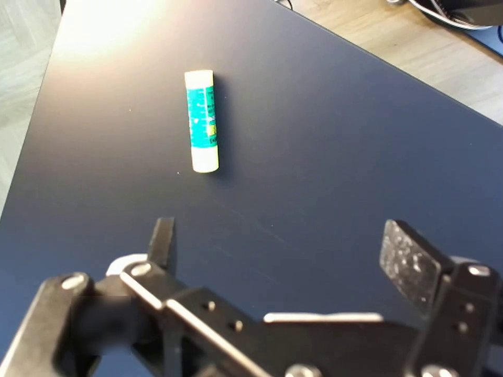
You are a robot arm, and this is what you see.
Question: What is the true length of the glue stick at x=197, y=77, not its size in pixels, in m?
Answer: 0.117 metres

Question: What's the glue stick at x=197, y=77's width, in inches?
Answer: 1.2 inches

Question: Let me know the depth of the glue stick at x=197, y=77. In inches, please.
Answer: 16.6 inches

